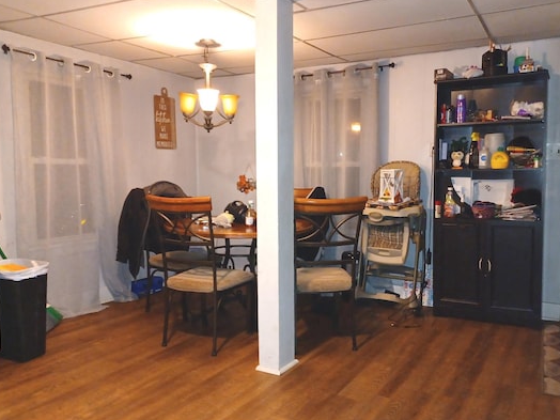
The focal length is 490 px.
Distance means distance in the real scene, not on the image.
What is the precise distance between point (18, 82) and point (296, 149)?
2.41 m

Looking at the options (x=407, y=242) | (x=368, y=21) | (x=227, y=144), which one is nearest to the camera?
(x=368, y=21)

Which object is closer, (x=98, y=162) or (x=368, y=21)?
(x=368, y=21)

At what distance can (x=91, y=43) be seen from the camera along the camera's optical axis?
404 centimetres

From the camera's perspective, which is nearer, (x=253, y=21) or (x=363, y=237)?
(x=253, y=21)

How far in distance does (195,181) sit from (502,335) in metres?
3.55

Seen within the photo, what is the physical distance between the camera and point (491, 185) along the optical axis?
13.6 ft

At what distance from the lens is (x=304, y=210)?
317 cm

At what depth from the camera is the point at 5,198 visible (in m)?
3.79

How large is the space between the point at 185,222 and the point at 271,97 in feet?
4.62

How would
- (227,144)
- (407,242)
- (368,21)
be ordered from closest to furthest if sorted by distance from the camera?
(368,21), (407,242), (227,144)

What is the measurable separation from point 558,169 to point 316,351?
8.01 feet

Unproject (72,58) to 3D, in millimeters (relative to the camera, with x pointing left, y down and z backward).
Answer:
(1752, -1280, -4222)

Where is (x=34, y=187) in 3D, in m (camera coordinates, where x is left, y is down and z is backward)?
(1.91, -0.17, -3.89)

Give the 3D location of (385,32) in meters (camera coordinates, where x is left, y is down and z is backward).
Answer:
(-0.79, -1.32, -3.67)

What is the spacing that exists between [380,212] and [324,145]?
1031 millimetres

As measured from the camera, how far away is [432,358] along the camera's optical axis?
318cm

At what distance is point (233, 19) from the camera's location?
3.37 meters

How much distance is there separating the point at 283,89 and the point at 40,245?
240cm

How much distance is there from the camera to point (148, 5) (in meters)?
3.08

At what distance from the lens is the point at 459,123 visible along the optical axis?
395 cm

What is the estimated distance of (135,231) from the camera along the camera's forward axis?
4376mm

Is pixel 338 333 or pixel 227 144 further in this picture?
pixel 227 144
